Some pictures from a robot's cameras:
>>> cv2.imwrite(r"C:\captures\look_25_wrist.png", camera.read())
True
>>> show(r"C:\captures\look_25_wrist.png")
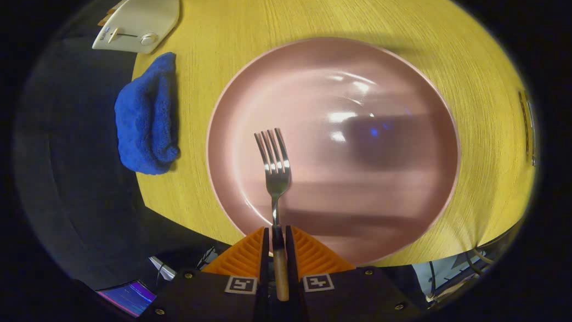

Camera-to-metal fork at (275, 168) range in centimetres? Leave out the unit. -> 15
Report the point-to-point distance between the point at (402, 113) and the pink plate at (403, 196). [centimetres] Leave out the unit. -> 7
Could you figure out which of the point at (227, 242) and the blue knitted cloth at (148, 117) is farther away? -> point at (227, 242)
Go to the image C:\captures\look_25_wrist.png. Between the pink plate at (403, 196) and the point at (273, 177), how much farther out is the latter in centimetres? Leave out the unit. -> 4
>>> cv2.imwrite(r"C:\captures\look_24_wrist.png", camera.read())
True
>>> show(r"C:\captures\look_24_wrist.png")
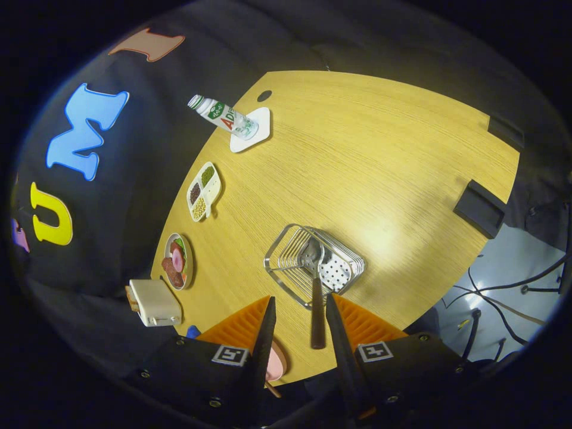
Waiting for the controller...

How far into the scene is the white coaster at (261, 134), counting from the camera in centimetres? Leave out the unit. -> 44
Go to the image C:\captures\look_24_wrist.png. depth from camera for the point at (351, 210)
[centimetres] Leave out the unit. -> 29
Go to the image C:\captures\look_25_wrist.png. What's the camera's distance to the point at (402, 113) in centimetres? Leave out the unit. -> 11
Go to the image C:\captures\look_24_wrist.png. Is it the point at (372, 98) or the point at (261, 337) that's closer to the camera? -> point at (261, 337)
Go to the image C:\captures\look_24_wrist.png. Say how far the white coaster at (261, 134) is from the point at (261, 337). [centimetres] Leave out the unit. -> 47
